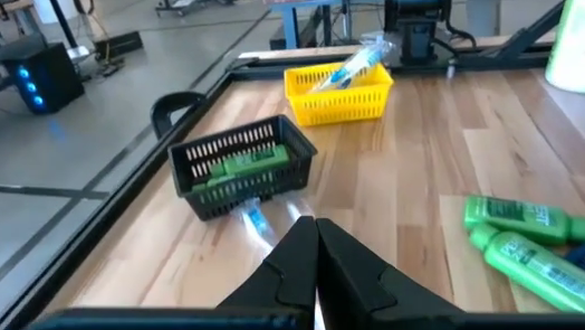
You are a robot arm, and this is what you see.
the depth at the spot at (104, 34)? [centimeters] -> Looks like 426.8 cm.
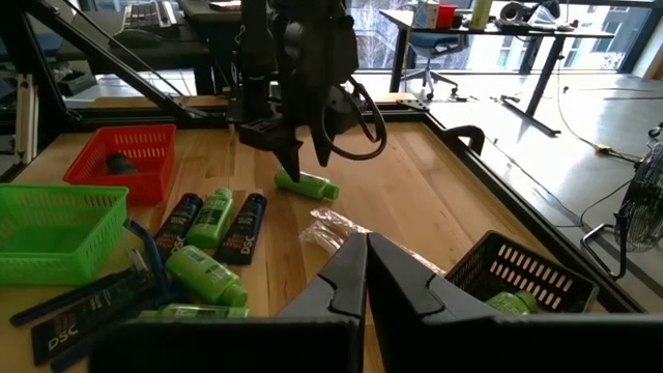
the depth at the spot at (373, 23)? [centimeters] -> Looks like 334.8 cm.
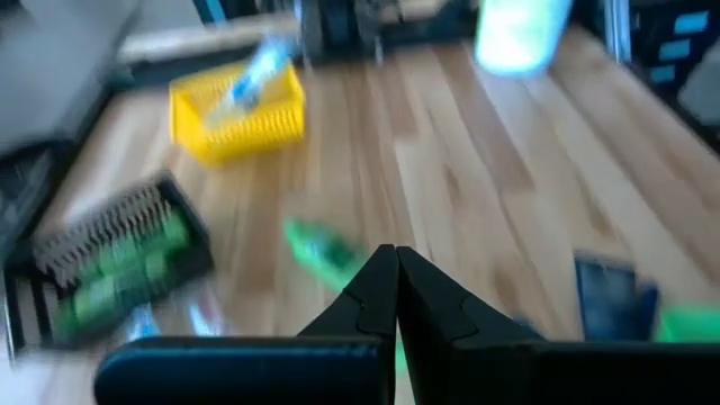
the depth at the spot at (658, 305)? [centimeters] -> Looks like 28.0 cm.
